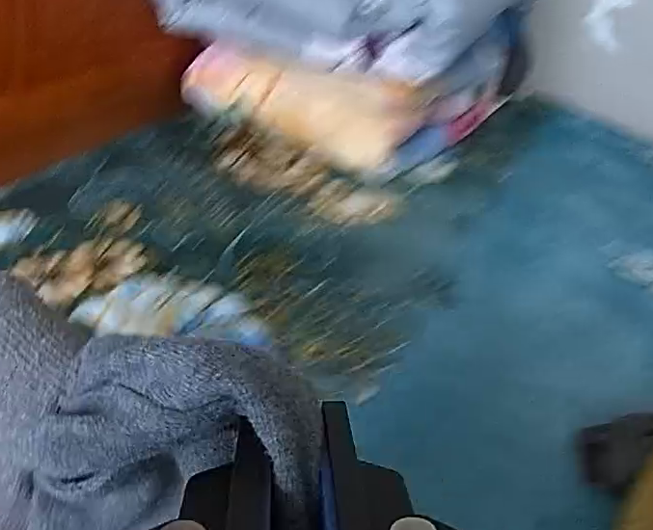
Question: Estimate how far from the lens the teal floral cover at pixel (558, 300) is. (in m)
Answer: ~0.657 meters

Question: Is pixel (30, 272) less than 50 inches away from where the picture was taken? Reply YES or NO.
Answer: YES

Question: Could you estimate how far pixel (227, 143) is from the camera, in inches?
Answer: ~34.6 inches

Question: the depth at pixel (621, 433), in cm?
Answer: ~44.4 centimeters

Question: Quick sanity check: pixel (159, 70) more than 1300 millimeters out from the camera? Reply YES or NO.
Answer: NO

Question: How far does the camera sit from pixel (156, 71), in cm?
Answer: ~88.3 centimeters

